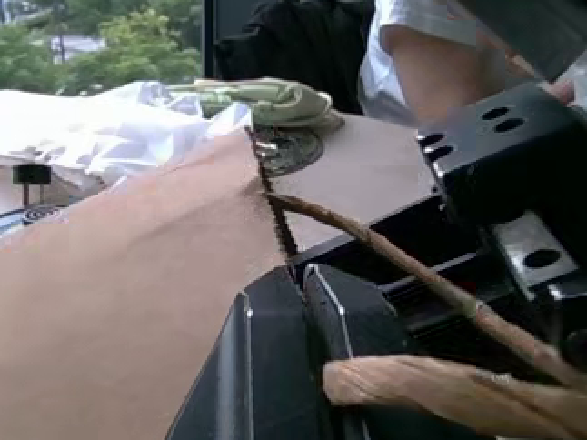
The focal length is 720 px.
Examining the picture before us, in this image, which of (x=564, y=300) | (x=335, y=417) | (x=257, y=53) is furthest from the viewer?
(x=257, y=53)

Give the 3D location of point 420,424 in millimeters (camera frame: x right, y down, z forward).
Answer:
(11, 18, 63)

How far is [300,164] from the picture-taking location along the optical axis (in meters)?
0.676

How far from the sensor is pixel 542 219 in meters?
0.140

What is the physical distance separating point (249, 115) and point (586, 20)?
566 mm

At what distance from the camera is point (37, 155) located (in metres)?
0.593

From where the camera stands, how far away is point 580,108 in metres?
0.145

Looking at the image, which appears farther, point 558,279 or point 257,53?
point 257,53

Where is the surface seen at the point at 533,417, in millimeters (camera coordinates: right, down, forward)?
(21, 17, 63)

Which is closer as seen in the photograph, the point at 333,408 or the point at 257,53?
the point at 333,408

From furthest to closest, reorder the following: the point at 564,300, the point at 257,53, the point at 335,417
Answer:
the point at 257,53, the point at 564,300, the point at 335,417

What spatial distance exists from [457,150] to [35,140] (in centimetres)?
53.2

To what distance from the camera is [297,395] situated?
65mm

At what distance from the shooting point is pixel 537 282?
0.398ft

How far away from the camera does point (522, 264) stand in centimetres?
12.8

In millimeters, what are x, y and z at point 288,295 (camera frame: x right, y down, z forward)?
(-1, 9, 85)

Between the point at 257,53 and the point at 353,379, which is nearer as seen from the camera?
the point at 353,379

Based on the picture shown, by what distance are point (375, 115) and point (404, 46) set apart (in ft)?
0.303

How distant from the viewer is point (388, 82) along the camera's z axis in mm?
903

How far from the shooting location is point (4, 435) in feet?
0.397
